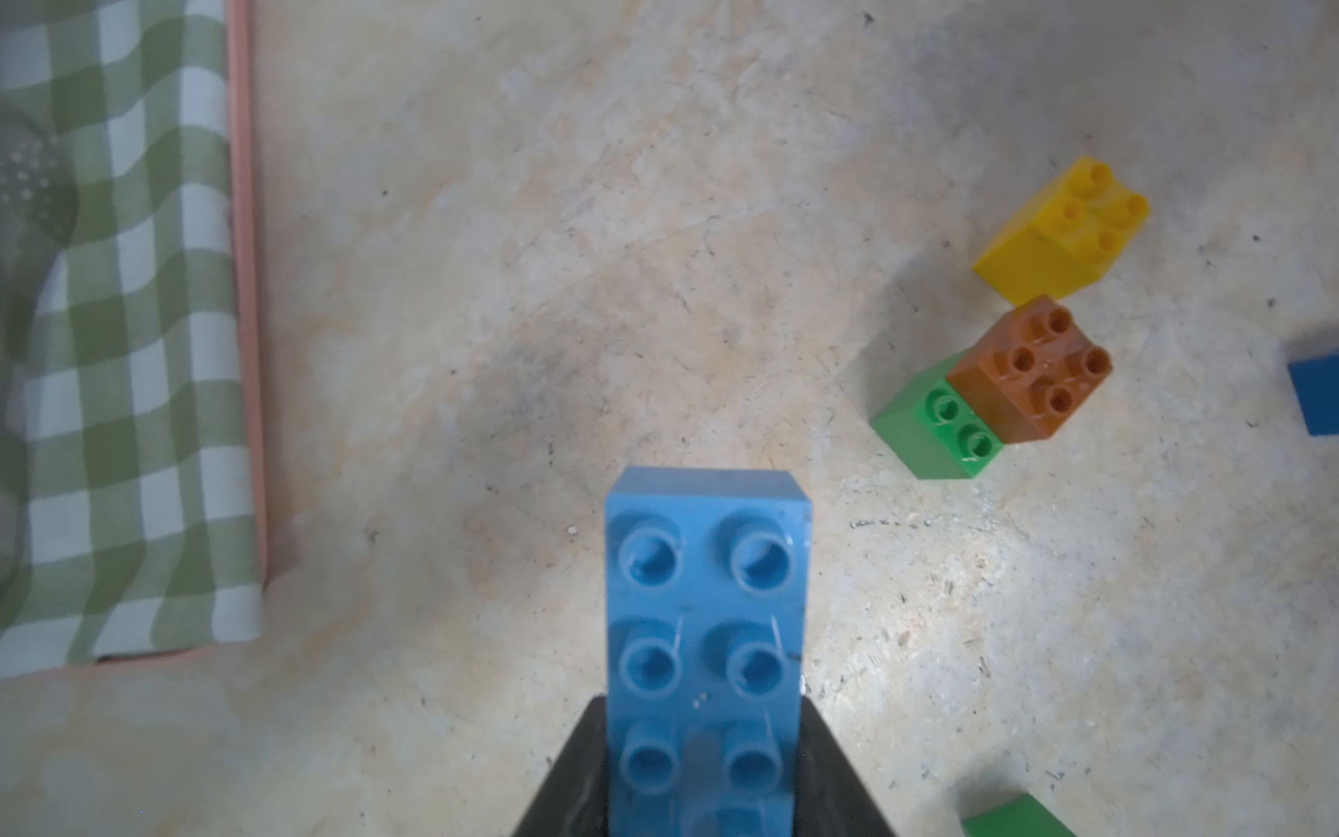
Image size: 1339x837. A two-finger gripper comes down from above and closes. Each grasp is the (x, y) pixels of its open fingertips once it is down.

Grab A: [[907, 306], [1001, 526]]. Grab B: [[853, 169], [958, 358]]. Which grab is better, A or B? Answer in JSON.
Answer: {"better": "A", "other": "finger_hits_object"}

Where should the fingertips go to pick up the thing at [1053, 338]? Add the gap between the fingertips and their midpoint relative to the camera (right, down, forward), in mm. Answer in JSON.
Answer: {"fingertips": [[918, 340], [1025, 453]], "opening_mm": 53, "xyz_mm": [103, -14, 166]}

